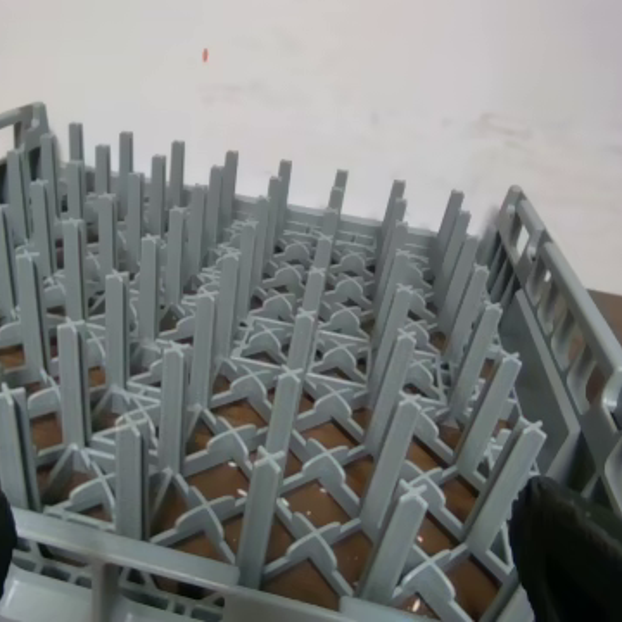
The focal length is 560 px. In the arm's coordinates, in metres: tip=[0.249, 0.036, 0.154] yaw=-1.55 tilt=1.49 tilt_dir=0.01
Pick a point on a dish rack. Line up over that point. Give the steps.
Dish rack: at (260, 386)
Going straight down, the gripper lands: below the image
Gap right in the image: about 0.021 m
Gap up in the image: about 0.212 m
Image right, in the arm's axes = (cos(yaw), sin(yaw)) = (cos(-1.55), sin(-1.55)) = (0.021, -1.000)
Image up, in the arm's axes = (-sin(yaw), cos(yaw)) = (1.000, 0.021)
Move = gap right * image right + gap up * image up = 0.021 * (0.021, -1.000) + 0.212 * (1.000, 0.021) = (0.212, -0.017) m
New position = tip + move = (0.249, 0.036) + (0.212, -0.017) = (0.461, 0.019) m
Length of the move = sqrt(0.212^2 + (-0.017)^2) = 0.213 m
Lined up before moving (within 0.02 m)? 0.213 >= 0.02, so no
